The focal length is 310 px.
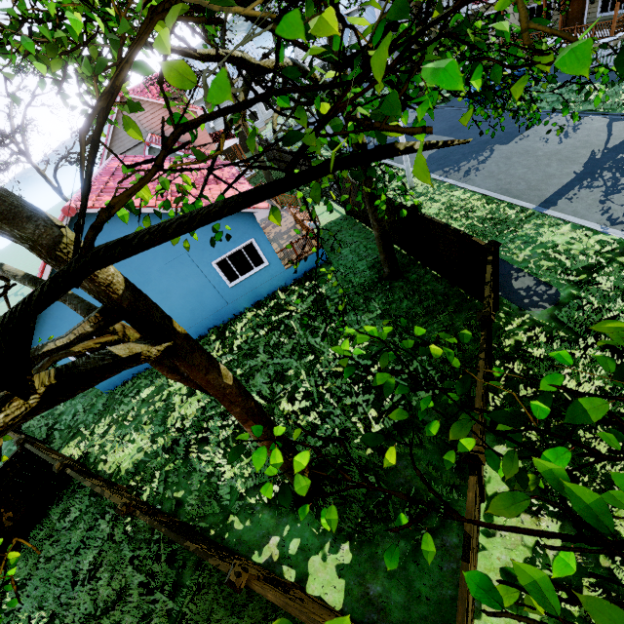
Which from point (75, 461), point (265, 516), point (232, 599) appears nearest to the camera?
point (232, 599)

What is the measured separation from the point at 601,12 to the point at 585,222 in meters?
19.7

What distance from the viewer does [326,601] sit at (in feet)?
21.0

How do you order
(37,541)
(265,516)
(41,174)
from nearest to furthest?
1. (265,516)
2. (37,541)
3. (41,174)

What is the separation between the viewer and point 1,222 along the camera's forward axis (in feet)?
8.30

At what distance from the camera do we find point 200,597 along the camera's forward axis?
718cm

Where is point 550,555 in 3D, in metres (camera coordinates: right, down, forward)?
(4.29, 4.38, 5.62)

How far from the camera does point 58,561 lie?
9328 millimetres

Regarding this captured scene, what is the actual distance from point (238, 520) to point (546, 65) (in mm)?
9936

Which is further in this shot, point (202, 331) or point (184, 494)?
point (202, 331)

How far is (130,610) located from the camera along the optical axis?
7695 millimetres

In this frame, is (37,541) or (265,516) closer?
(265,516)

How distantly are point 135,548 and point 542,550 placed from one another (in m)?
9.93

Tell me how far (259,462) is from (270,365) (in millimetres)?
9929

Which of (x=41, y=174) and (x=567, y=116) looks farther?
(x=41, y=174)

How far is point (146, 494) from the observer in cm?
973

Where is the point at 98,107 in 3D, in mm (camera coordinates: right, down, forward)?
(-874, -838, 1279)

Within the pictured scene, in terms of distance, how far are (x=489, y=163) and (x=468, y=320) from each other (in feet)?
33.9

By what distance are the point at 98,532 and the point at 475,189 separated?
1918 centimetres

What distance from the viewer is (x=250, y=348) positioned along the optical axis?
509 inches

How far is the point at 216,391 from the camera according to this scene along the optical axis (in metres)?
4.67

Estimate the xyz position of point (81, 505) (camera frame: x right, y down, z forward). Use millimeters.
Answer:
(-7783, 6533, 10531)

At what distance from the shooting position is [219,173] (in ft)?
53.3
